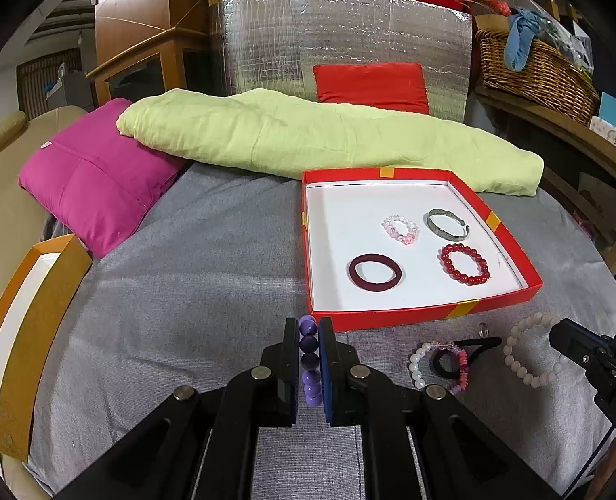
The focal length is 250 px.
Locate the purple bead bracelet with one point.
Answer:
(308, 358)

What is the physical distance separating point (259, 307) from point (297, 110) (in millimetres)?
417

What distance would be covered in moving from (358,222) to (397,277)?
10.3cm

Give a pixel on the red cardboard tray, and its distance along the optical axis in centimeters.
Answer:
[389, 322], 19.5 centimeters

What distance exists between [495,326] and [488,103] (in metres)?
1.001

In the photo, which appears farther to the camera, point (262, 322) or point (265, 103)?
point (265, 103)

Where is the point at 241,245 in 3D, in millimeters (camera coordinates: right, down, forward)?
(-81, -5, 293)

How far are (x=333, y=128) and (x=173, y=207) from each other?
11.91 inches

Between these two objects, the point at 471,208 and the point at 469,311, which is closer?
the point at 469,311

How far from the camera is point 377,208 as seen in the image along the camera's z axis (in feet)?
1.097

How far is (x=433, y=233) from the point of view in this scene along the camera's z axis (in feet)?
0.947

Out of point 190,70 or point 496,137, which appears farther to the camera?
point 190,70

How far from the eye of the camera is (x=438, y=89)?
73.2cm

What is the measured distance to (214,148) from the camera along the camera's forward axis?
14.25 inches

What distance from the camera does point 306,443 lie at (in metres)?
0.132

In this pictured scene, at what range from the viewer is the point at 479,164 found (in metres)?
0.381

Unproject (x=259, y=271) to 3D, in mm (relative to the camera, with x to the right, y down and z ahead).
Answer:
(-51, 23, 259)

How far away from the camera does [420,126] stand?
0.424 metres

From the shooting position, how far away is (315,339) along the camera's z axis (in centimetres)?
11.5
